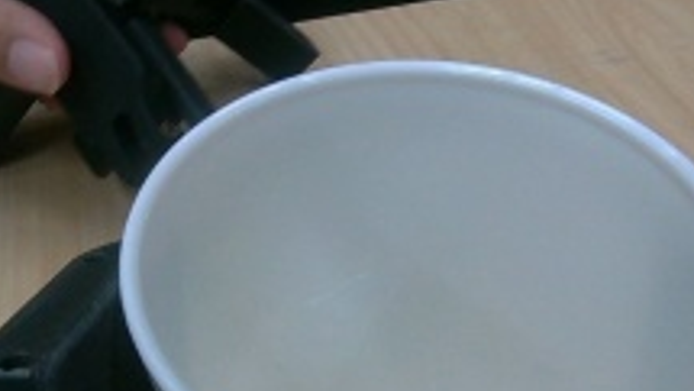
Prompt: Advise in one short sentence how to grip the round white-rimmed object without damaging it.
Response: Grip it gently around its outer sides, using light pressure so the wall doesn't get crushed.

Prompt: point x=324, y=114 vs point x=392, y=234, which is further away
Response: point x=392, y=234

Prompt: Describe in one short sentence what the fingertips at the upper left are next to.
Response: The fingertips are next to a black, plastic-looking part.

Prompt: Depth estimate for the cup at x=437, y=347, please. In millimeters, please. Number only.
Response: 139

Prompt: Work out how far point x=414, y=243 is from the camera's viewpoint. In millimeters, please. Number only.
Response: 124

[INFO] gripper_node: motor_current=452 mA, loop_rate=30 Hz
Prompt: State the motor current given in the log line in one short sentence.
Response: The motor current is 452 mA.

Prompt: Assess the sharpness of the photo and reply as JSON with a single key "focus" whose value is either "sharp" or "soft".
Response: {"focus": "soft"}

